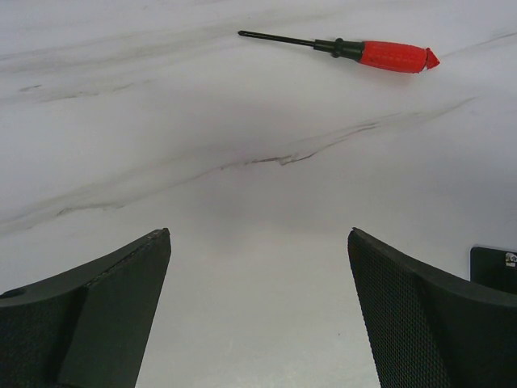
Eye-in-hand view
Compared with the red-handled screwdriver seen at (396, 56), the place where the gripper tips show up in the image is lower.
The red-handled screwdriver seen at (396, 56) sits 27.2 centimetres from the camera.
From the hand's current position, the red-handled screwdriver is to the right.
